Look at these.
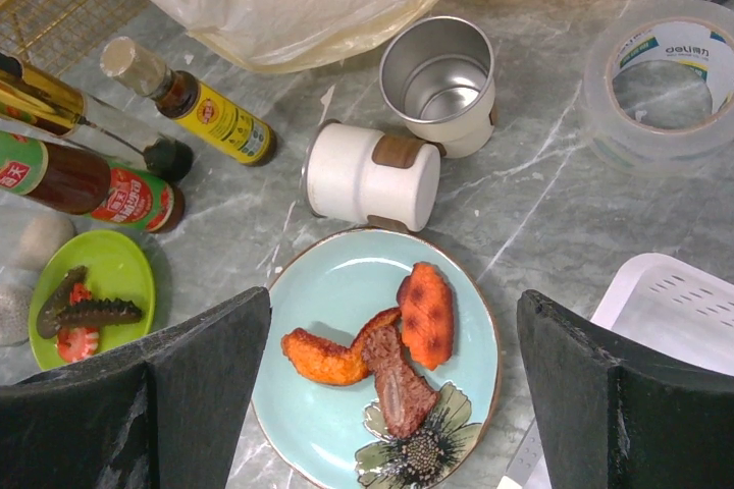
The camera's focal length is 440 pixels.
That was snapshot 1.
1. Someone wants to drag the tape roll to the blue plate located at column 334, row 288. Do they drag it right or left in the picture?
left
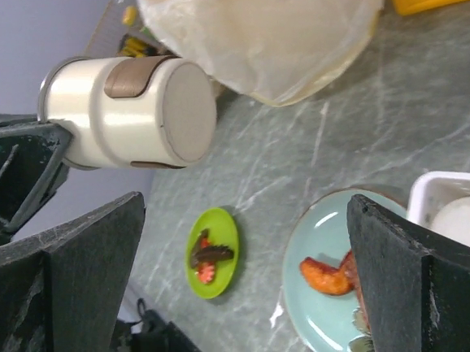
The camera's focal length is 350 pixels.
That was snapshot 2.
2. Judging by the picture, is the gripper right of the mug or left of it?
right
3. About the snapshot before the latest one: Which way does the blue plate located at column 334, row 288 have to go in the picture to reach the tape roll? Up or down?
up
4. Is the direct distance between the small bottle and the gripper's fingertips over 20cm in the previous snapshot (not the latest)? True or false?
True.
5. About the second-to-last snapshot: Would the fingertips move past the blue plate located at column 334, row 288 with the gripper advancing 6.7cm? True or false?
False.
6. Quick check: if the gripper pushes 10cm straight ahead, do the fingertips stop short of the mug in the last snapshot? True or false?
False.
